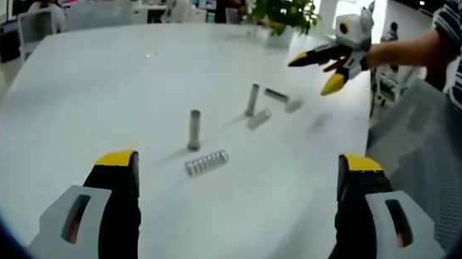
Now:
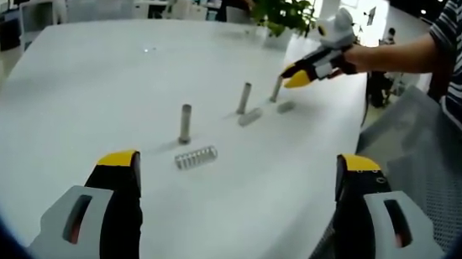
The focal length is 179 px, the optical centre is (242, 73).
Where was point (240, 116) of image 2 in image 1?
[249, 118]
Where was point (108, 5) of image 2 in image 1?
[107, 12]
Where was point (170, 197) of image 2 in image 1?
[183, 206]
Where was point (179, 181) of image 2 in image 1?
[191, 189]
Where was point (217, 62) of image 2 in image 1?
[220, 64]
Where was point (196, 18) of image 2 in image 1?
[196, 21]
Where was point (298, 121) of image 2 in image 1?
[307, 121]
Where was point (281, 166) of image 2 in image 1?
[294, 167]
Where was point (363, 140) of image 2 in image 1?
[372, 135]
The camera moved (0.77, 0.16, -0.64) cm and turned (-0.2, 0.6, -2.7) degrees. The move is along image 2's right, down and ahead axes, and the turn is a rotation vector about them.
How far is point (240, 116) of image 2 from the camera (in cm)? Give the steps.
Same point in image 1: (249, 118)
Lens distortion: small
Corrected for the turn = (249, 118) rotated by (0.2, -0.6, 2.7) degrees = (245, 118)
Shift in x = 245 − 240 = 5 px, too small to triangulate
Estimated depth ≈ 30.9 cm
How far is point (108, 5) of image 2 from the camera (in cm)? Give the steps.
Same point in image 1: (107, 12)
Lens distortion: too large to triangulate
Estimated depth ≈ 82.6 cm
